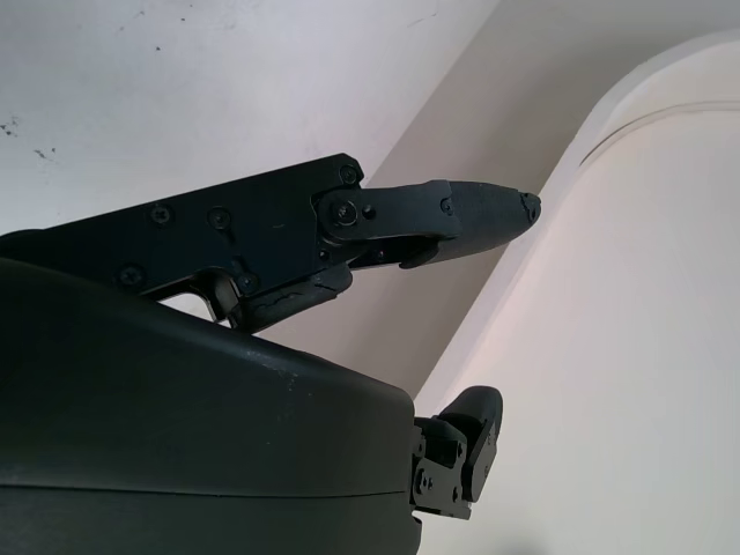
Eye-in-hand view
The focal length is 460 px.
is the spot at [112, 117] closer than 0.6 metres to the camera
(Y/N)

Y

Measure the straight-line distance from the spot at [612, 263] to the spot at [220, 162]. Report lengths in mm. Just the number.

901

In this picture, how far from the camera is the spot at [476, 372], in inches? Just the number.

39.6

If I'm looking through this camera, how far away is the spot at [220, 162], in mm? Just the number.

414

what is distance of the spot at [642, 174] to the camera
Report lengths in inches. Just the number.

41.6

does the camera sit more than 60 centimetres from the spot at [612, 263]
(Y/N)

Y

